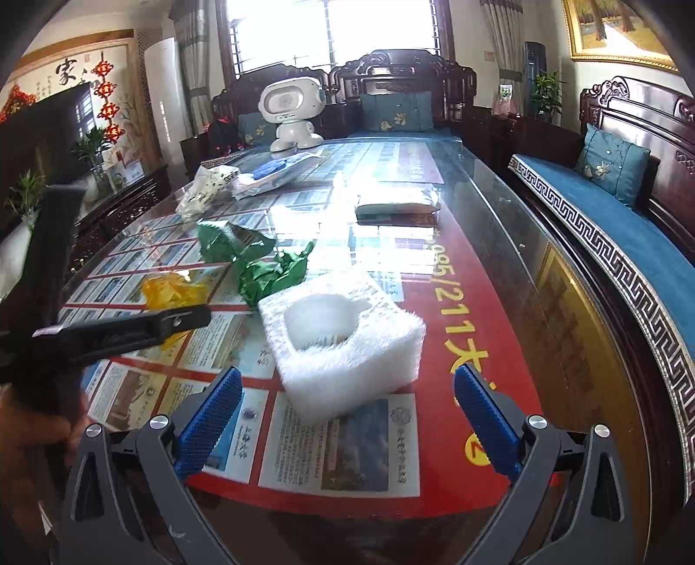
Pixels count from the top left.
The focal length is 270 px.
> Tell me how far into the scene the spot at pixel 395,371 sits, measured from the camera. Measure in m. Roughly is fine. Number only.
0.15
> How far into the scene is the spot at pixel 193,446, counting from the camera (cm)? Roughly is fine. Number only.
6
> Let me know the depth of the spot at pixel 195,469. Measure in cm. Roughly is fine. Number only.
6
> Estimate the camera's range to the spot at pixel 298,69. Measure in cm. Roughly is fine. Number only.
152
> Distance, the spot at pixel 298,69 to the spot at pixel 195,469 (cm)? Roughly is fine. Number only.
234
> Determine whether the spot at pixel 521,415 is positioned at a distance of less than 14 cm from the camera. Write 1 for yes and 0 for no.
1
